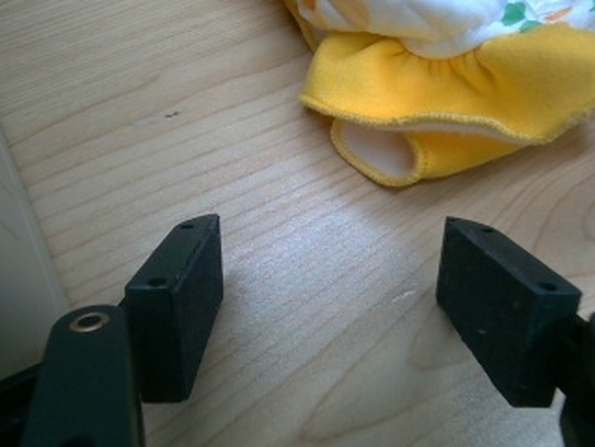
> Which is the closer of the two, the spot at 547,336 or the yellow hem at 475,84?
The spot at 547,336.
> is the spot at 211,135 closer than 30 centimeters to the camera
Yes.
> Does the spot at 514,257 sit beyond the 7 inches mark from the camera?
No.
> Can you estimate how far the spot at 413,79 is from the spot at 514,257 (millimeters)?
65 millimeters.
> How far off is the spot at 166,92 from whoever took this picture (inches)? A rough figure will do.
6 inches.
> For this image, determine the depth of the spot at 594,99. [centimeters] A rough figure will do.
8 centimeters.
